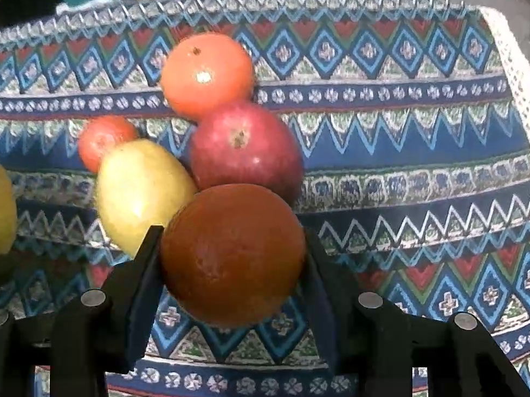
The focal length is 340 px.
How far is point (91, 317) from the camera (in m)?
0.067
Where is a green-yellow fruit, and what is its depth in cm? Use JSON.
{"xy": [144, 184], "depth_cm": 17.5}
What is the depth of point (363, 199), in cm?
21.1
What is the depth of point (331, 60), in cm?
25.9
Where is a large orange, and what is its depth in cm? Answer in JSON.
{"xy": [234, 246], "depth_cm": 8.9}
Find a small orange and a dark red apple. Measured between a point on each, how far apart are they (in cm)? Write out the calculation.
Small orange: at (207, 72), depth ≈ 21.0 cm
Dark red apple: at (240, 143), depth ≈ 18.2 cm
Offset in the image plane ≈ 5.1 cm
Depth offset = 21.0 − 18.2 = 2.8 cm
Straight-line distance = √(offset in the image plane² + depth offset²) = √(5.1² + 2.8²) = 5.8 cm
